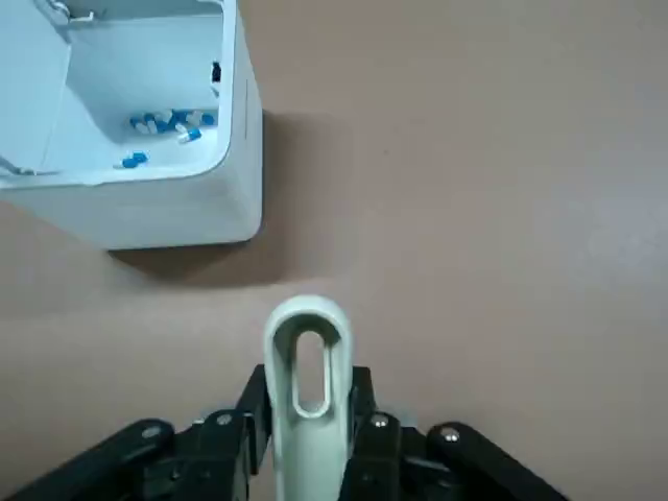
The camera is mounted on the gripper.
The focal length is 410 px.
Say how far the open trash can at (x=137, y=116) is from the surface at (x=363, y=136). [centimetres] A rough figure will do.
21 centimetres

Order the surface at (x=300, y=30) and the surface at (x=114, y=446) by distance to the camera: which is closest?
the surface at (x=114, y=446)

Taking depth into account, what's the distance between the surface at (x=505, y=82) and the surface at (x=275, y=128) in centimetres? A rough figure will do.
22 centimetres

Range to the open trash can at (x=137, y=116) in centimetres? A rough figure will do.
36 centimetres

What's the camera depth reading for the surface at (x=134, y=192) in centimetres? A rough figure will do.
23 centimetres

